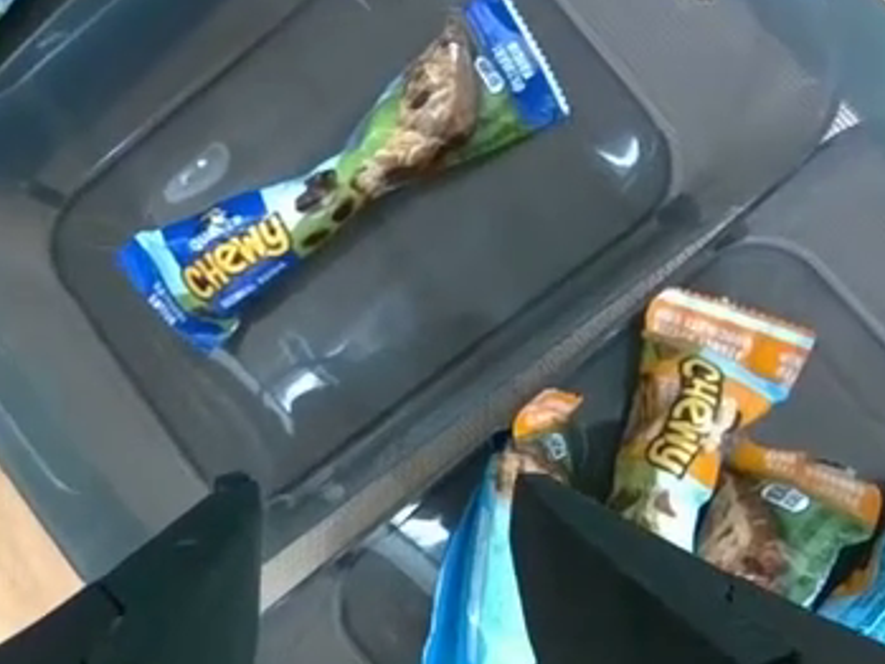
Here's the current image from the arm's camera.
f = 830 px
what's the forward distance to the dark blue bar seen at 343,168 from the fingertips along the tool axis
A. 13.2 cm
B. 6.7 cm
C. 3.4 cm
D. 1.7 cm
A.
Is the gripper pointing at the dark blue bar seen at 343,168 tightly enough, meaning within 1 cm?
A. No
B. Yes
A.
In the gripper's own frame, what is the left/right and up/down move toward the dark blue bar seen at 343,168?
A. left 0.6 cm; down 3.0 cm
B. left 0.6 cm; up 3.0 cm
B.
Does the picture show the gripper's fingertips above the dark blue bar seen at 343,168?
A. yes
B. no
B.
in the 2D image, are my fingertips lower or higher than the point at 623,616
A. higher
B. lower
A.
